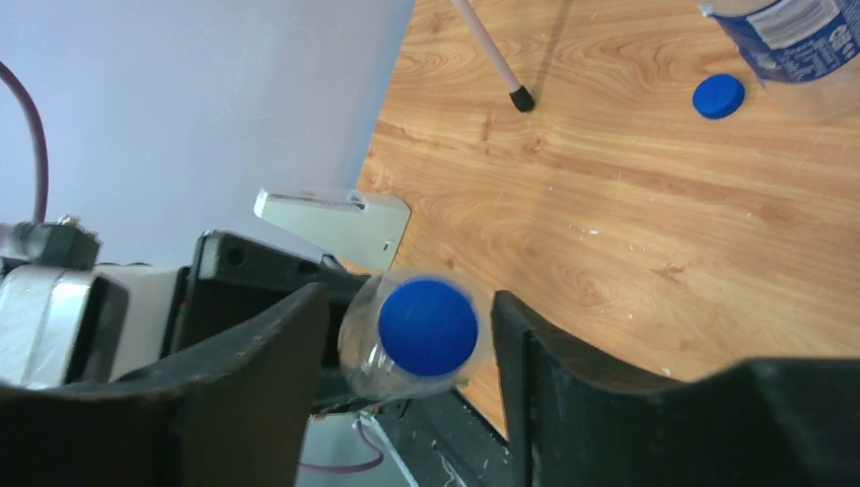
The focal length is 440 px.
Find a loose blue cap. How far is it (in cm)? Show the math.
Pixel: (718, 96)
Edge pixels: (706, 78), (731, 114)
Span in pixels = √((731 - 706)² + (114 - 78)²) = 44 px
True span ≈ 3.2 cm
Distance = focal length · true span / span in pixels = 440 · 3.2 / 44 = 32.0 cm
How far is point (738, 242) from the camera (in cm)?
28.6
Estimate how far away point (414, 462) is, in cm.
51.0
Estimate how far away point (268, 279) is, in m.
0.19
